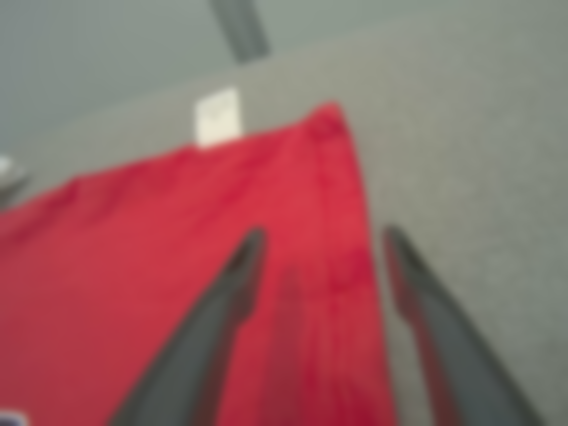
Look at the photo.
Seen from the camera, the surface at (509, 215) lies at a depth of 0.110 metres.
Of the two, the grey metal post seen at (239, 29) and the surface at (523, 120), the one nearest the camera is the surface at (523, 120).
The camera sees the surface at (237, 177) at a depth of 0.170 metres.
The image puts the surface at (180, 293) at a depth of 0.138 metres.
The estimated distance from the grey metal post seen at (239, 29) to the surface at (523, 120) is 0.494 metres.
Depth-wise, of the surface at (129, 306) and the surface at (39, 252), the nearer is the surface at (129, 306).
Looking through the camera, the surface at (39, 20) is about 0.473 metres away.
